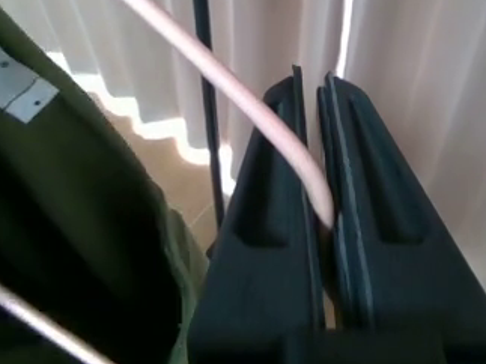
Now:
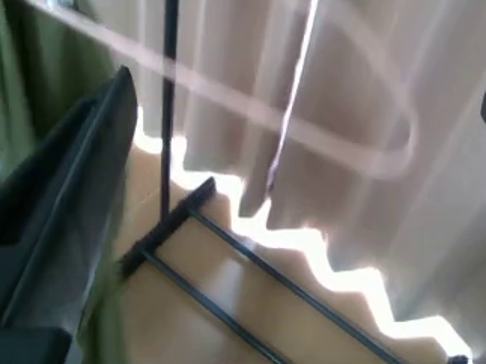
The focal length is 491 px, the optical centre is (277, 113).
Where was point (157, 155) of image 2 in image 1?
[205, 167]
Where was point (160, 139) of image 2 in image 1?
[206, 149]
